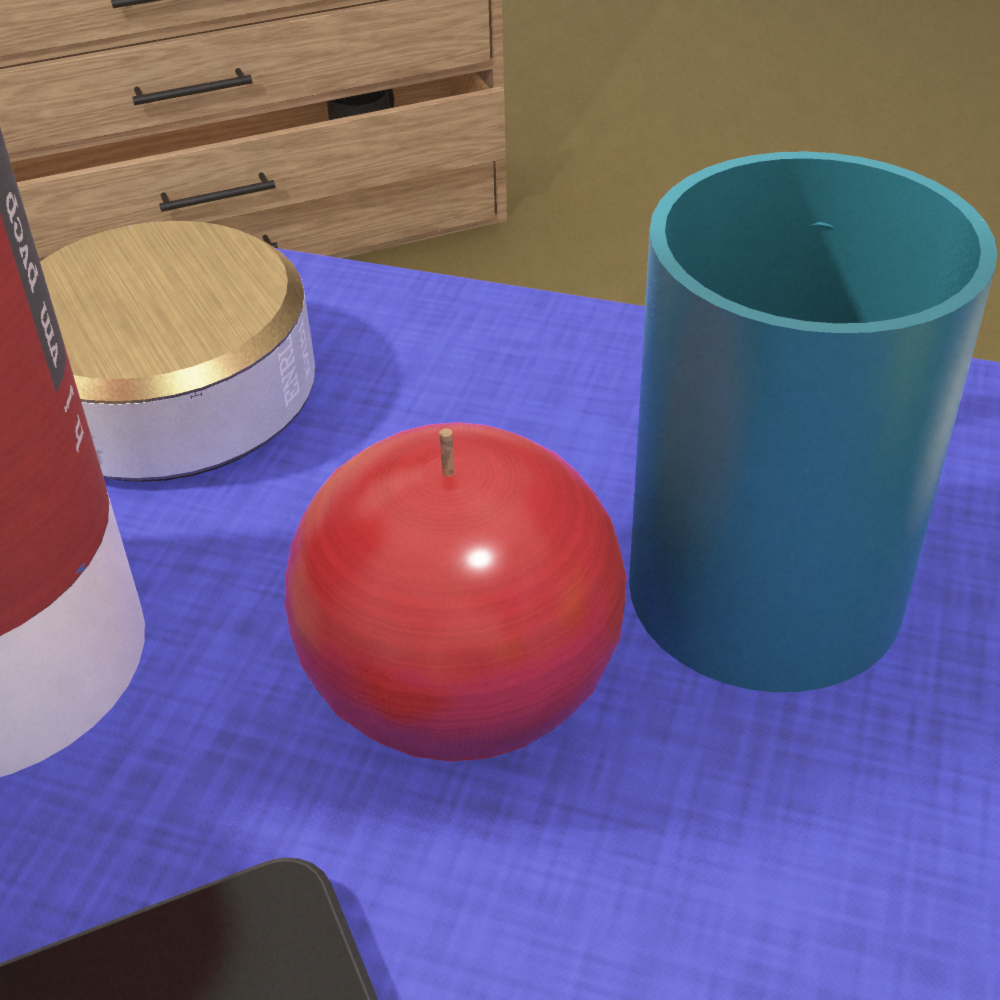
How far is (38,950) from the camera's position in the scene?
25.7 centimetres

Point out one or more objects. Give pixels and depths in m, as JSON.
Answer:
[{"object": "mug", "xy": [797, 412], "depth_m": 0.255}]

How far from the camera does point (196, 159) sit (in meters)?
1.734

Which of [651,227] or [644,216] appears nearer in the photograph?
[651,227]

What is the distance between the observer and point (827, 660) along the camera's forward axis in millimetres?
303

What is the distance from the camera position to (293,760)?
29.8 cm

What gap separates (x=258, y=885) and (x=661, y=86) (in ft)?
7.452

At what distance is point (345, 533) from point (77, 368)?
4.82 inches

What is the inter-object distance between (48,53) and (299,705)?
1.544 metres

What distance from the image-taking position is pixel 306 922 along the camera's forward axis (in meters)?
0.260

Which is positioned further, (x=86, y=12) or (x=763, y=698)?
(x=86, y=12)

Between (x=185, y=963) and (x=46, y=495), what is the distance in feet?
0.309

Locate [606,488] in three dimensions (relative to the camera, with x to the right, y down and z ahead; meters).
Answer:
(0.028, -0.003, 0.362)

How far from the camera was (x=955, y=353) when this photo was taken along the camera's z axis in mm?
256

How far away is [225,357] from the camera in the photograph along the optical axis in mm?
351

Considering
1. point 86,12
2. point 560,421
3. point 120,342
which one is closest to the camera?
point 120,342

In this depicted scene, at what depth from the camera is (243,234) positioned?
39.5cm

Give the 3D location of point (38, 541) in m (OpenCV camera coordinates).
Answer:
(-0.092, 0.008, 0.270)
